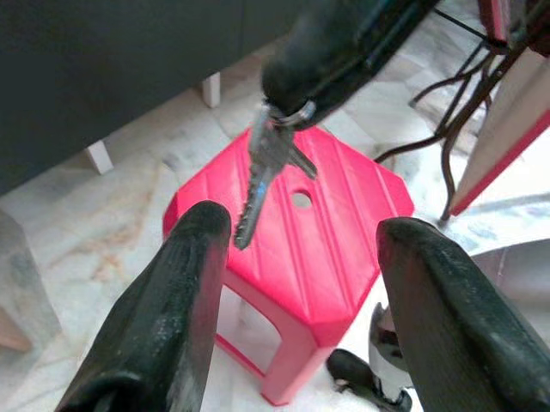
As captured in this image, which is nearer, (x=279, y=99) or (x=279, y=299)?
(x=279, y=99)

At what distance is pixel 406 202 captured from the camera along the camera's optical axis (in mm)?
481

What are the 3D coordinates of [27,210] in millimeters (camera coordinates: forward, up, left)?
(873, -6, 638)

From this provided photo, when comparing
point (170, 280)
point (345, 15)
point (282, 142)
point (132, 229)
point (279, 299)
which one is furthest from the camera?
point (132, 229)

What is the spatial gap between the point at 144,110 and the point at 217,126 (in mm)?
343

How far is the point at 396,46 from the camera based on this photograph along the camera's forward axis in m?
0.090

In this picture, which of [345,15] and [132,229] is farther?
[132,229]

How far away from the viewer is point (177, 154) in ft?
3.339

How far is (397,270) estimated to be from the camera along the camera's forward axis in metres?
0.089

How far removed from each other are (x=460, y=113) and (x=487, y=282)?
0.882 metres

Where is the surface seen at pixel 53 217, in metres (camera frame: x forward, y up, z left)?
(0.871, -0.024, 0.571)

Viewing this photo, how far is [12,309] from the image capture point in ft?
2.454

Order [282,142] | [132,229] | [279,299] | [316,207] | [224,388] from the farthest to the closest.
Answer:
[132,229], [224,388], [316,207], [279,299], [282,142]

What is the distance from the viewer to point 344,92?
0.334 feet

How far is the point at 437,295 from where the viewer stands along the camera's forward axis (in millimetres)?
67

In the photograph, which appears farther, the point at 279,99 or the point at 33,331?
the point at 33,331

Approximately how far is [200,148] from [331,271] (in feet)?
2.436

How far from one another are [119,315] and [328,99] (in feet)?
0.259

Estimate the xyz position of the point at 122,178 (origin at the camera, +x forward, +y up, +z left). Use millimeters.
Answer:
(950, 82, 431)

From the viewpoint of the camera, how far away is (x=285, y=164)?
114 mm

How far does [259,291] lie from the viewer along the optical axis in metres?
0.392

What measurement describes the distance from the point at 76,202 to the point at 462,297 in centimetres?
100.8

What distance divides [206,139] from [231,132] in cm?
8.3
